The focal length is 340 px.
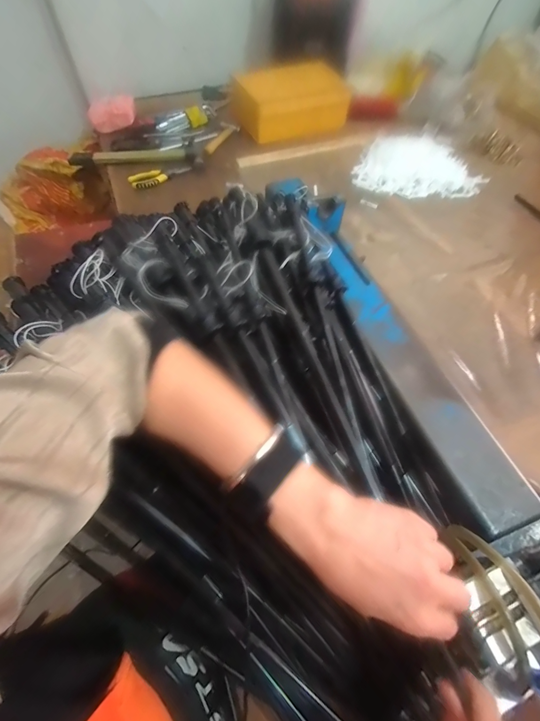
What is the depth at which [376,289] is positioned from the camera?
0.533 metres

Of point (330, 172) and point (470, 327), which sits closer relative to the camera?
point (470, 327)

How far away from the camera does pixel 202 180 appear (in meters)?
0.817

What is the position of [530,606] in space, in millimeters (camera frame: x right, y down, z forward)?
(196, 185, 259)

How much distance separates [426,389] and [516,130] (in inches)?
37.39

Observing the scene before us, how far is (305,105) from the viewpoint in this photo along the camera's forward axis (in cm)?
86.4

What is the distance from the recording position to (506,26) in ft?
4.061

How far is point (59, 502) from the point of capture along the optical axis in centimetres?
18.3

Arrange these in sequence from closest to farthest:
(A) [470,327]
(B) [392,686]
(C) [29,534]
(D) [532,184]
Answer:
1. (C) [29,534]
2. (B) [392,686]
3. (A) [470,327]
4. (D) [532,184]

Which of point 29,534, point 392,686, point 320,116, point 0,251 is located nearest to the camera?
point 29,534

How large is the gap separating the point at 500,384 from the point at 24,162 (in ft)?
3.983

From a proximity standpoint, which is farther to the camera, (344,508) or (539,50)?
(539,50)

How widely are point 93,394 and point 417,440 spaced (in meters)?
0.359

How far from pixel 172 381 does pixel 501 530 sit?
0.367 meters

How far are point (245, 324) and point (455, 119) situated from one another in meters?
1.012

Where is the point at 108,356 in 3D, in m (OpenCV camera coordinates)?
(-0.107, -0.003, 0.224)

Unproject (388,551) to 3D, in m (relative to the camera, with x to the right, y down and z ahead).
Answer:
(0.080, 0.129, 0.232)

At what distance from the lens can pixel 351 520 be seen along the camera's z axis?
23.9 centimetres

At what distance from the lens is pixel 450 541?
308 mm

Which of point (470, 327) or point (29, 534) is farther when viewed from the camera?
point (470, 327)

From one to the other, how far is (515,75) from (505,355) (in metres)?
1.270

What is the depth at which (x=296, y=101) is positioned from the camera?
2.795ft

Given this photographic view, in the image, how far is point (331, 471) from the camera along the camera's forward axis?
36.9cm
